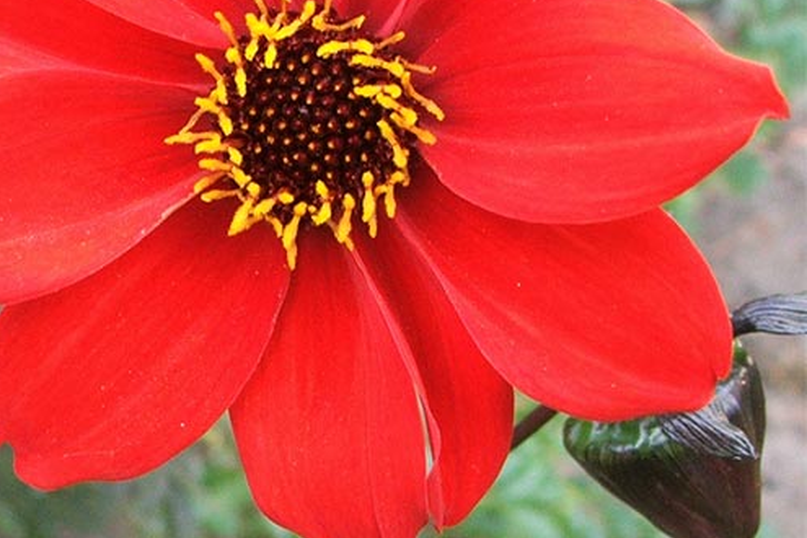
Q: Need depth of the flower bud at (x=687, y=462) from the camera.
A: 20.2cm
Q: How far off is the flower disc florets at (x=305, y=121) from whoever took this picture?
A: 22.6cm
Q: For the log: distance between the red petal at (x=586, y=103) and the flower disc florets at (x=305, y=121)?
A: 3.7cm
Q: What's the range from the camera to the red petal at (x=586, y=103)?
A: 20.4cm
Q: Which has the lower depth value, the spot at pixel (x=646, y=341) or the spot at pixel (x=207, y=97)?
A: the spot at pixel (x=646, y=341)
Q: How far into the scene is the spot at pixel (x=286, y=168), counting from the camera?
A: 22.7cm
Q: Report the point-to-point distance between the spot at pixel (x=646, y=341) and the flower bud at (x=687, y=462).
A: 1.4cm
Q: Give me the direct distance from the spot at pixel (x=207, y=97) to the spot at pixel (x=533, y=139).
A: 4.2cm
